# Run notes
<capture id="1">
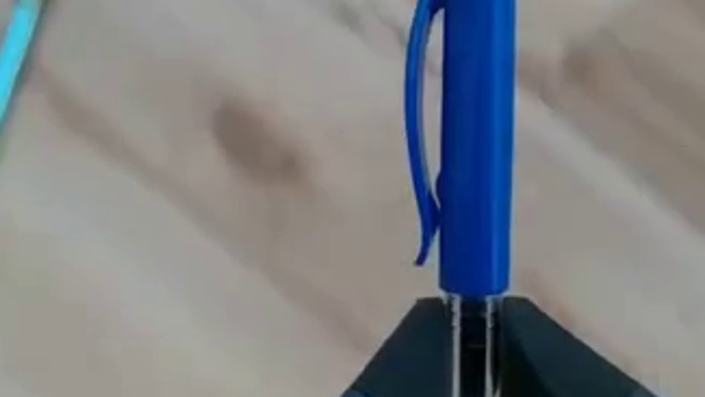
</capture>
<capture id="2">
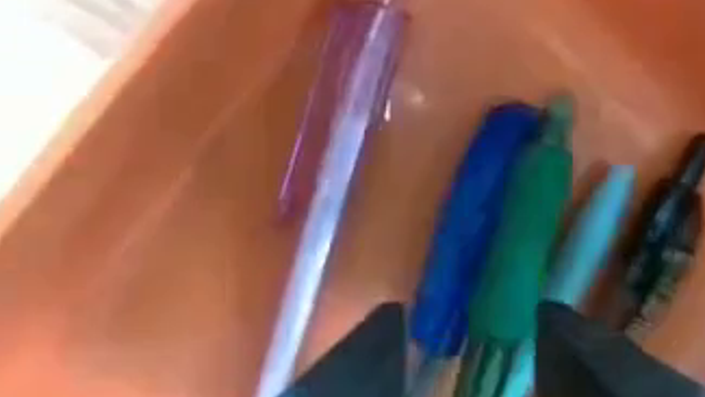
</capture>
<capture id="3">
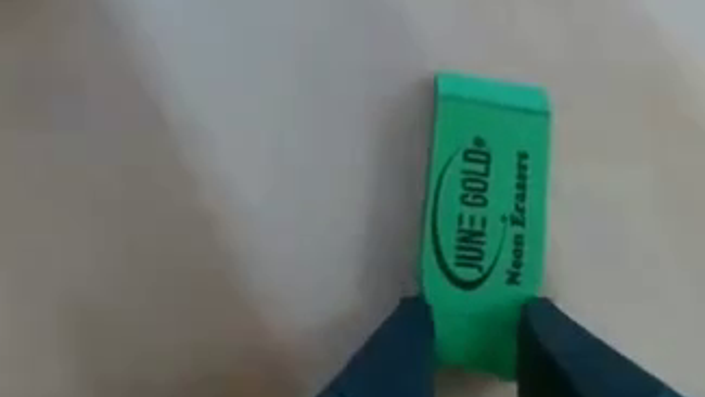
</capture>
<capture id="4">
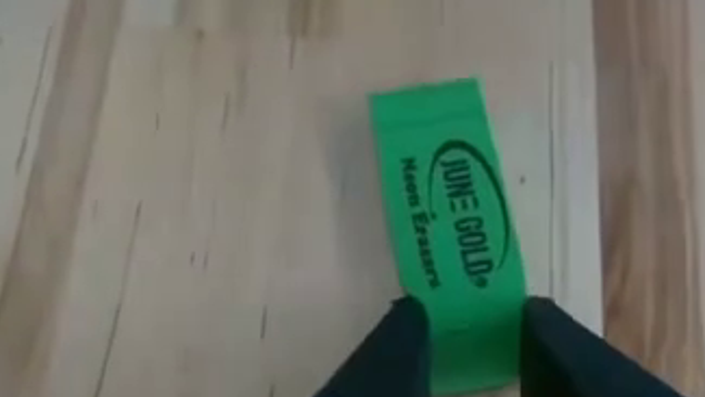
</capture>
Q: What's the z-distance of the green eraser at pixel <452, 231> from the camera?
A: 10.2 cm
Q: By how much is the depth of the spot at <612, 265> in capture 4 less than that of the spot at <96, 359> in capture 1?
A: 13.9 cm
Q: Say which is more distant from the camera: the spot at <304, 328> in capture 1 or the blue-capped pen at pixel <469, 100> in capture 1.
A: The spot at <304, 328> in capture 1
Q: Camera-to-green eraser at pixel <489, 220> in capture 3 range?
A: 10.8 cm
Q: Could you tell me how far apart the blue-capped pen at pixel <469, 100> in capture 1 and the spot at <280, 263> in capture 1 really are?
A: 13.9 cm
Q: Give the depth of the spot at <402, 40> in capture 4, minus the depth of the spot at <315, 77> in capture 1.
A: -9.8 cm
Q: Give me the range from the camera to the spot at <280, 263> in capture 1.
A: 22.4 cm
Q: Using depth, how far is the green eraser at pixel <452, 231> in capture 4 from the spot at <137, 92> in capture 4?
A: 5.6 cm
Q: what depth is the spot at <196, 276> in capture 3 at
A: 11.0 cm
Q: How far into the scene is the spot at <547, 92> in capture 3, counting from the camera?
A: 12.2 cm
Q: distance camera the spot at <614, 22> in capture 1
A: 19.4 cm
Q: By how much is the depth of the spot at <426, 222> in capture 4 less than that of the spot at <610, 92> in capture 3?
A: 2.0 cm
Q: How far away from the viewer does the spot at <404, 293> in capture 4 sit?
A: 10.2 cm
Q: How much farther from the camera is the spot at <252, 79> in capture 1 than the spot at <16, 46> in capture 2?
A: 9.2 cm
